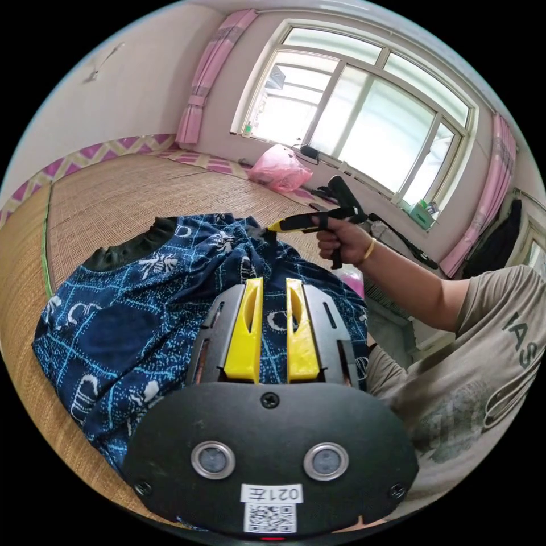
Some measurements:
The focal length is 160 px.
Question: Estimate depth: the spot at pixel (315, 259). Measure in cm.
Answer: 57.3 cm

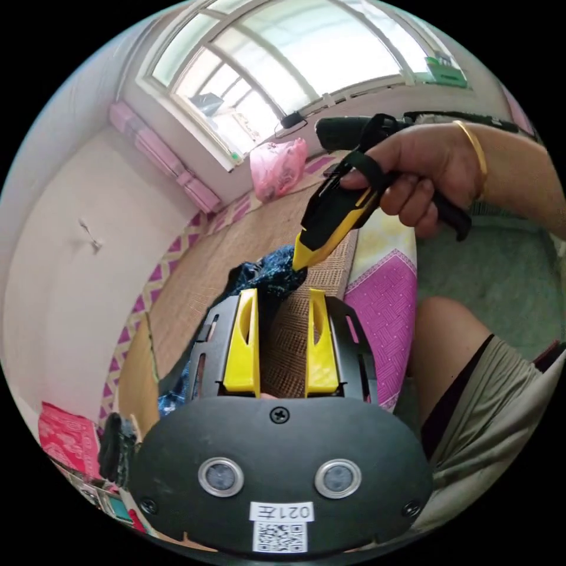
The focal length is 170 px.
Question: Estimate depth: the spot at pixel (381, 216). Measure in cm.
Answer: 40.7 cm

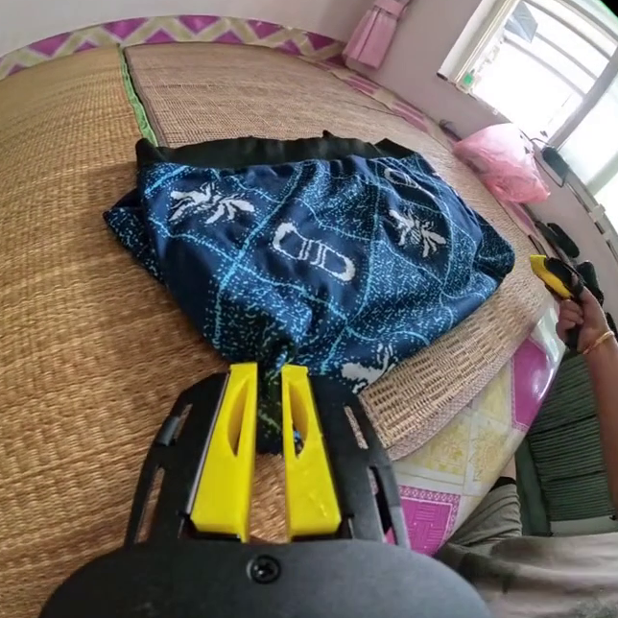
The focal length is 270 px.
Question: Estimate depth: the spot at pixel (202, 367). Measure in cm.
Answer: 22.3 cm

